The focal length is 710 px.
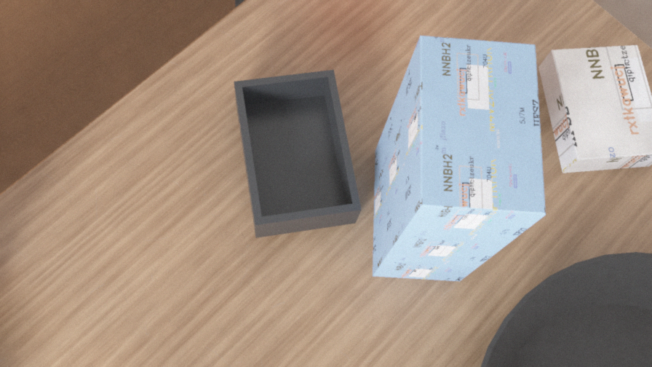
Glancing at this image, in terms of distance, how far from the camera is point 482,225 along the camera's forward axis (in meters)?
0.36

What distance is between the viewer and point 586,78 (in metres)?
0.52

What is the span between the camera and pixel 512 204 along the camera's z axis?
34.2cm

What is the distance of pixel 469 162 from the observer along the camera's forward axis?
0.35 meters

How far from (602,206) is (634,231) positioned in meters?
0.03

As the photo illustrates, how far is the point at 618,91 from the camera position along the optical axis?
0.52 meters

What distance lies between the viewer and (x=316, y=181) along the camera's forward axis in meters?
0.51

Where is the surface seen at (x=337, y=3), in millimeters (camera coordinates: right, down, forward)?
(9, -141, 561)

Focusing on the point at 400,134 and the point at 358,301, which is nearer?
the point at 400,134

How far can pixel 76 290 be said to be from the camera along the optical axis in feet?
1.55

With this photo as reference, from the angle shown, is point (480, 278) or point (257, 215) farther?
point (480, 278)

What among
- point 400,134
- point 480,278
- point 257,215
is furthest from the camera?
point 480,278

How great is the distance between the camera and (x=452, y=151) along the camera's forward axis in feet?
1.15

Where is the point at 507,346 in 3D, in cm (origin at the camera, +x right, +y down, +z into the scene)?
(11.6, 10.5, 45.8)

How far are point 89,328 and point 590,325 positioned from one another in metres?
0.34

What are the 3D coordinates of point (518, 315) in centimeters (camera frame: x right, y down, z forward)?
(12.1, 8.3, 45.0)

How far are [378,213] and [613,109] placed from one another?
0.19 m

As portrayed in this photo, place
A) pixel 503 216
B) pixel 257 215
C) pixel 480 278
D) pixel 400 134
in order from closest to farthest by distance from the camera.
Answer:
pixel 503 216 < pixel 400 134 < pixel 257 215 < pixel 480 278

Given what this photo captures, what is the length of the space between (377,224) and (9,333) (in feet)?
0.82

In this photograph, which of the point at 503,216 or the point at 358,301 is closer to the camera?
the point at 503,216

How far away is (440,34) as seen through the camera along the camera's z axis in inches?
22.02

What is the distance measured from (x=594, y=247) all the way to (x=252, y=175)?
24.9cm

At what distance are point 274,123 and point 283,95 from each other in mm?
22
